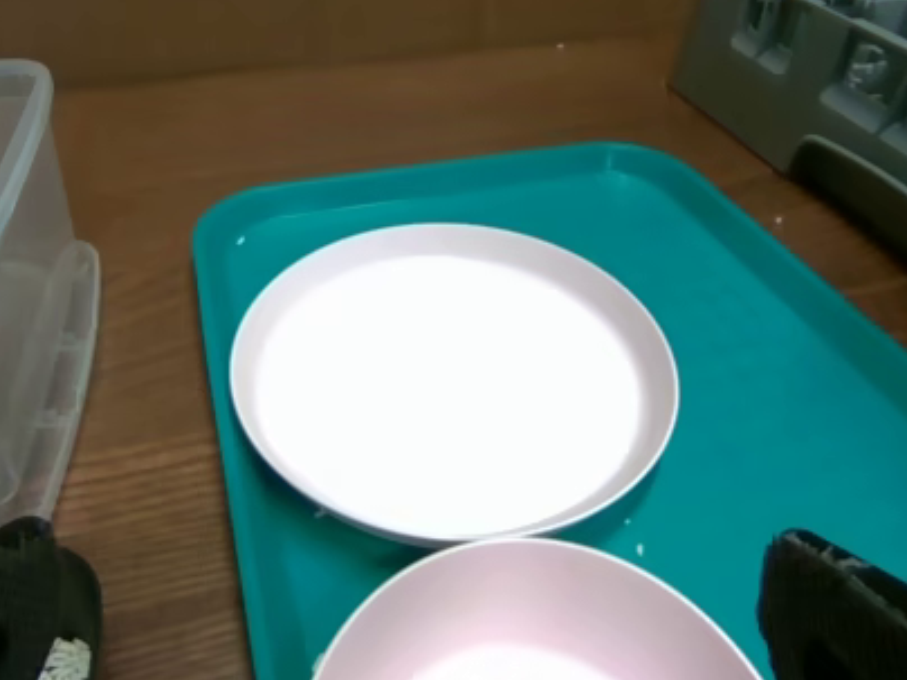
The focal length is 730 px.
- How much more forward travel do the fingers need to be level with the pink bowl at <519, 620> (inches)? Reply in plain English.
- The approach-axis offset between the TCP and the pink bowl at <519, 620> is 3.2 inches.
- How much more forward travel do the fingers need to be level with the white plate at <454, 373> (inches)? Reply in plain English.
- The approach-axis offset between the TCP and the white plate at <454, 373> is 8.1 inches.
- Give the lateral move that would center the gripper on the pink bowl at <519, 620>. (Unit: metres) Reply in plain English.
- Measured left/right from the fingertips, the pink bowl at <519, 620> sits 0.032 metres to the right.
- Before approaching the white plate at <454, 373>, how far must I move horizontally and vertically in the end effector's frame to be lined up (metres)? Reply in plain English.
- To center the white plate at <454, 373> on the tool axis, the gripper moves 0.018 metres to the right and 0.099 metres down.
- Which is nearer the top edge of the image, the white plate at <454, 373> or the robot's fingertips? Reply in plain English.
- The white plate at <454, 373> is closer to the top edge than the robot's fingertips.
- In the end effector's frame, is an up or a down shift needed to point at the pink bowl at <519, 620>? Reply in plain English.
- In the end effector's frame, pointing straight at the pink bowl at <519, 620> requires the gripper to move down.
